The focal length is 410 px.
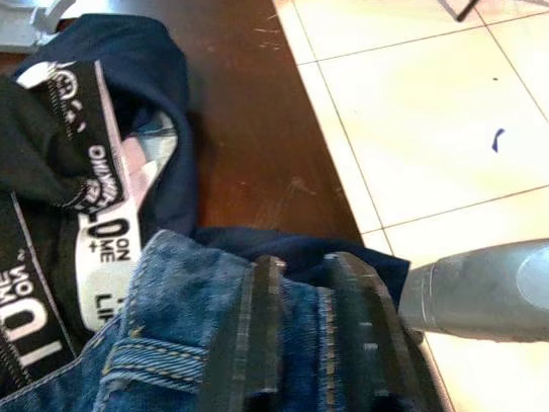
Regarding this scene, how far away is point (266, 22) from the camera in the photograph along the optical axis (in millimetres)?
378

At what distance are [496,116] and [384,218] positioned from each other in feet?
1.679

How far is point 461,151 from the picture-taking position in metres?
1.179

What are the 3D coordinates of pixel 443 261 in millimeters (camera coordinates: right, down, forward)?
(168, 56, 407)

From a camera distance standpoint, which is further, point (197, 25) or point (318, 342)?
point (197, 25)

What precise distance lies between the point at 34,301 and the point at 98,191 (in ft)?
0.202

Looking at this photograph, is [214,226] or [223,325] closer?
[223,325]

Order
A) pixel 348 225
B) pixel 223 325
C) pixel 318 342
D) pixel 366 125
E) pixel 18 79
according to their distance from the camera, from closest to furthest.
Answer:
1. pixel 223 325
2. pixel 318 342
3. pixel 18 79
4. pixel 348 225
5. pixel 366 125

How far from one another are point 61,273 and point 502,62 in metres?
1.491

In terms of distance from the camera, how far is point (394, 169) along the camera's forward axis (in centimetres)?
114.0

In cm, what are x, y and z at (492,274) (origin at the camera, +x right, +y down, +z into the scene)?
(19.1, 6.0, 35.4)

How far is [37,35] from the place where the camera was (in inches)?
13.60

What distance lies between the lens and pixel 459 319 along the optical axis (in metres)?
0.382

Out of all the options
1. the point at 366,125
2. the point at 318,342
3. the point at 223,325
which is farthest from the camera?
the point at 366,125

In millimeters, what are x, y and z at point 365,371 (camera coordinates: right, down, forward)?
(16, 29, 70)

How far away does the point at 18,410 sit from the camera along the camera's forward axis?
17.3cm

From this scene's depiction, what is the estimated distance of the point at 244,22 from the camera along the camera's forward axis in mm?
378

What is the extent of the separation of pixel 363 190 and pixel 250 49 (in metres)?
0.791

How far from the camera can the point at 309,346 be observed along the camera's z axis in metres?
0.113

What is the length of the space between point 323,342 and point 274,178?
0.687 feet

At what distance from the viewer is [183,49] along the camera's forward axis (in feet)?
1.187

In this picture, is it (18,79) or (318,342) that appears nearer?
(318,342)

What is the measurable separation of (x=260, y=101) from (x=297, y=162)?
0.064m
